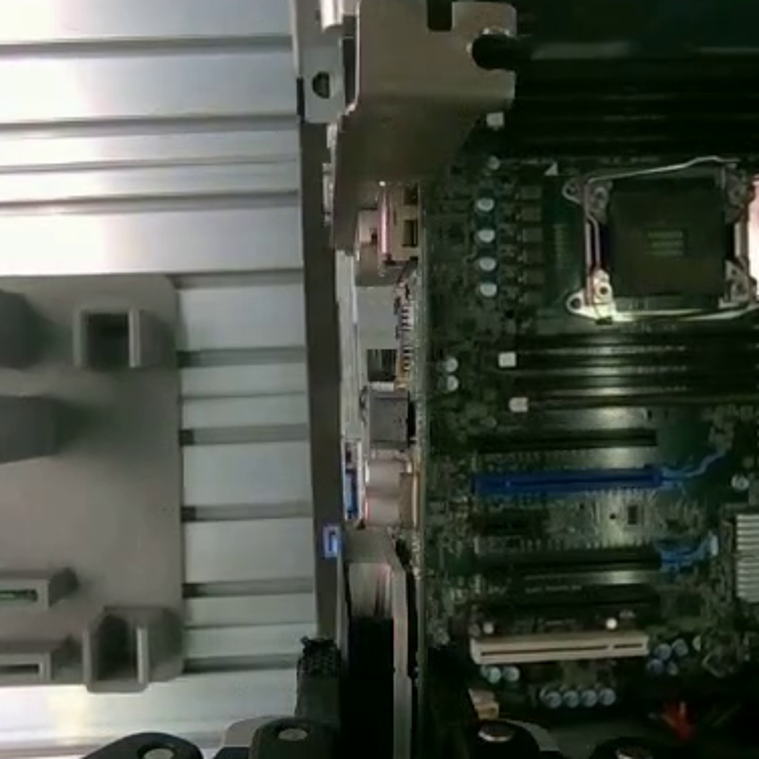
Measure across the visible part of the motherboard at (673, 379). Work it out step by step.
Actual span ≈ 26.6 cm
Edge pixels: (666, 150), (683, 685)
Span in pixels = sqrt((683 - 666)^2 + (685 - 150)^2) = 535 px
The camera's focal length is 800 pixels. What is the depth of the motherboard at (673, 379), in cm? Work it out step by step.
Distance = focal length * actual span / span in pixels = 800 * 26.6 / 535 = 39.8 cm
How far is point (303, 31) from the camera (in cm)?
30.3
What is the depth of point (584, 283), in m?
0.394
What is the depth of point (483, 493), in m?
0.394
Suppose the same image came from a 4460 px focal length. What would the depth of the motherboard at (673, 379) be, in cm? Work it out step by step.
Distance = focal length * actual span / span in pixels = 4460 * 26.6 / 535 = 221.7 cm
